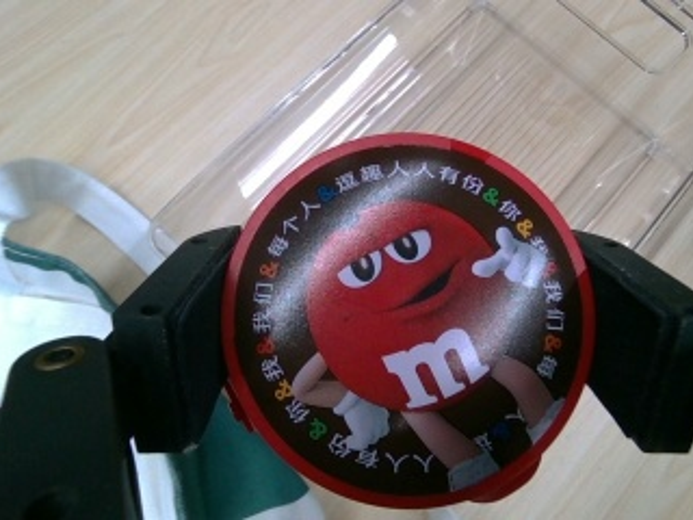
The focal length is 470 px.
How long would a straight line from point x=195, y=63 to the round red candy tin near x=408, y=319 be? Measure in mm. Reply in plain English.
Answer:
From point x=195, y=63 to the round red candy tin near x=408, y=319 it is 275 mm.
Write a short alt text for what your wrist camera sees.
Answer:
Gripper holding a round red M&M's container
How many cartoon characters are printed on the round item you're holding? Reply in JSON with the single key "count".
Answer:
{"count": 1}
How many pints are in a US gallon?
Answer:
Eight pints
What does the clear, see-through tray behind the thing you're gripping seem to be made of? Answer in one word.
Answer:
Plastic
